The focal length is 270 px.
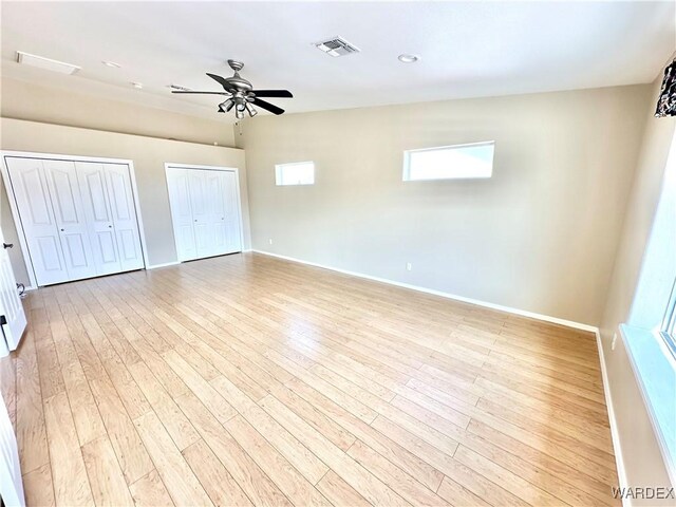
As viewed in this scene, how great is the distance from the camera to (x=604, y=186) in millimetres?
2709

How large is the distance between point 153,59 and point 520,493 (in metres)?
4.62

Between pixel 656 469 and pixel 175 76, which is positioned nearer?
pixel 656 469

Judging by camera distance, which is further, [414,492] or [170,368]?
[170,368]

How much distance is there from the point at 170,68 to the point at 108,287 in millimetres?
3404

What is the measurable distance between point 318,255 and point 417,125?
291cm

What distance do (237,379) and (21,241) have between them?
177 inches

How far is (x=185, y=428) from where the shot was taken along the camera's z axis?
173 cm

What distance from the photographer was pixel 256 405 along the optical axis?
1933 mm

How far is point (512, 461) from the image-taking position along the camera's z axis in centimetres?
152

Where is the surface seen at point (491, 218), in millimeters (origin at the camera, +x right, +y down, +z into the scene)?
(1925, -443, 3371)

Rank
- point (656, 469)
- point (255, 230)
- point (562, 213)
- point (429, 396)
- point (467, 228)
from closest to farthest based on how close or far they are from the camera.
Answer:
point (656, 469) → point (429, 396) → point (562, 213) → point (467, 228) → point (255, 230)

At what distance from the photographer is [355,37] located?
2162 mm

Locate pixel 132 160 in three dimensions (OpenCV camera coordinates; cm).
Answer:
(-379, -173, 497)

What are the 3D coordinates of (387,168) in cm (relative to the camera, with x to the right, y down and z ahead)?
(77, -133, 420)

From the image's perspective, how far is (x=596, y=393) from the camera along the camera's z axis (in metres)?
2.03

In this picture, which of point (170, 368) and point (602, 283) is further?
point (602, 283)

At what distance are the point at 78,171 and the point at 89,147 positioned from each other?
446mm

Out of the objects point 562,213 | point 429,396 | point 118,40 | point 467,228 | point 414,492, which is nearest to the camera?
point 414,492

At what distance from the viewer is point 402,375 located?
2254mm

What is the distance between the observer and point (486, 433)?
1702mm

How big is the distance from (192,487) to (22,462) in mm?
1009

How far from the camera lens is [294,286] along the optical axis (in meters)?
4.36
